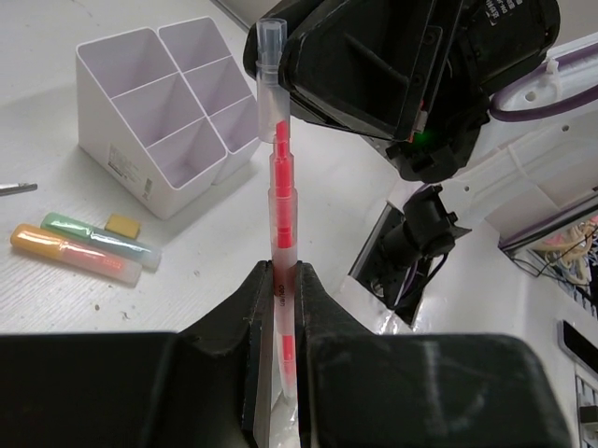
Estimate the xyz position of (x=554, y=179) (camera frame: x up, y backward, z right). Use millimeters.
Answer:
(95, -694, 485)

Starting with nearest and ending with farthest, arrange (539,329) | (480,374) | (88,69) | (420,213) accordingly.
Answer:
(480,374) → (88,69) → (420,213) → (539,329)

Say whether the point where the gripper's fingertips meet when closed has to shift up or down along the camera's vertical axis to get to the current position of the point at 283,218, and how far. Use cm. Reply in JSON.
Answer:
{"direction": "up", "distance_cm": 2.0}

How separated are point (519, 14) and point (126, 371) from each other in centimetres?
26.6

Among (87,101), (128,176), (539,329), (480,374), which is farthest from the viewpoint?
(539,329)

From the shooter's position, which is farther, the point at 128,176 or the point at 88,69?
the point at 128,176

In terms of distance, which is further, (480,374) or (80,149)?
(80,149)

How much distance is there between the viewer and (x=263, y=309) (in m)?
0.097

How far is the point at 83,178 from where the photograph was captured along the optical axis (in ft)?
1.359

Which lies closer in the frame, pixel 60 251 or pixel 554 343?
pixel 60 251

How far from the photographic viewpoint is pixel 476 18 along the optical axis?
0.213 m

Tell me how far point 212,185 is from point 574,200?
678mm

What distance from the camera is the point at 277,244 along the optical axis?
0.131 m

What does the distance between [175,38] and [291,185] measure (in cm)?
40.7

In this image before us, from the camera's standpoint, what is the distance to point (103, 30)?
0.542 metres

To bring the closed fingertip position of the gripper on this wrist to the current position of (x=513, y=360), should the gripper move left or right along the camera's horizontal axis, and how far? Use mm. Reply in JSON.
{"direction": "right", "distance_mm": 25}

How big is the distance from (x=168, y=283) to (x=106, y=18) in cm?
44.3

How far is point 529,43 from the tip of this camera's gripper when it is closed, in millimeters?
207

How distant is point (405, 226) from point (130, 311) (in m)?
0.390

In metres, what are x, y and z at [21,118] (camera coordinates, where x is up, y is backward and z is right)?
(0.127, -0.413, -0.321)

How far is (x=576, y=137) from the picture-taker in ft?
1.241

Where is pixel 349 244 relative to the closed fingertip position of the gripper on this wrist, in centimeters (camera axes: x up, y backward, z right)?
(-0.7, -42.9, 8.2)

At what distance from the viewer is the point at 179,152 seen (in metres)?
0.440

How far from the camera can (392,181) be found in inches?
28.60

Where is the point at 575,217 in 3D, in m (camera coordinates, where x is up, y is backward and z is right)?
(0.022, -0.698, 0.528)

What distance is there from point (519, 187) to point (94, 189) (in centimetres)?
49.4

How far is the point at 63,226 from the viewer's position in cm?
36.2
